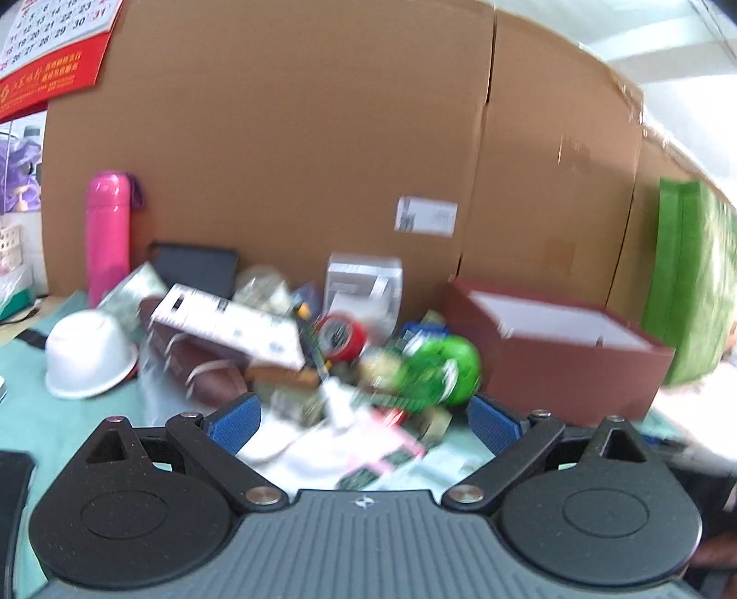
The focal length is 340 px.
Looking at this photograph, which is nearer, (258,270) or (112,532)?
(112,532)

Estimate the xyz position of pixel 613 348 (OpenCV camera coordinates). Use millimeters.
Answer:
(260, 37, 284)

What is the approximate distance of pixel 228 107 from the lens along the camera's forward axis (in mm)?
352

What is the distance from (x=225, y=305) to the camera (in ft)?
0.992

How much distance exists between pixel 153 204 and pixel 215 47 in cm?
23.0

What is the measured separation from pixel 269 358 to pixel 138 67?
444mm

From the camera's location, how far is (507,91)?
0.369 metres

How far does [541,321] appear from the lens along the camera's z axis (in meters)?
0.476

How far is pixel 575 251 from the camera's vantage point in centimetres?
48.2

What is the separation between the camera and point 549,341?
0.276 meters

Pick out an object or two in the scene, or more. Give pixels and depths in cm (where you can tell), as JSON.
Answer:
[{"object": "red tape roll", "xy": [343, 339], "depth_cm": 32.0}, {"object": "clear plastic box", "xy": [364, 284]}, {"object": "green bag", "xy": [691, 277]}, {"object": "white bowl", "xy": [88, 360], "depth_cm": 24.2}, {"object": "dark tablet case", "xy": [194, 270], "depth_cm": 40.1}, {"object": "red calendar", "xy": [51, 46]}]

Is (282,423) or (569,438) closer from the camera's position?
(569,438)

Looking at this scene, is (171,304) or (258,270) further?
(258,270)

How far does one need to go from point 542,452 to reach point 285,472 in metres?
0.194

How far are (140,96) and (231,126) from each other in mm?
156

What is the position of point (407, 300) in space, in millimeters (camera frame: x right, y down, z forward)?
(62, -17, 475)

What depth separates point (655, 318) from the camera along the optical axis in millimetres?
451

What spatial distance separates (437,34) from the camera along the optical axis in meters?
0.331
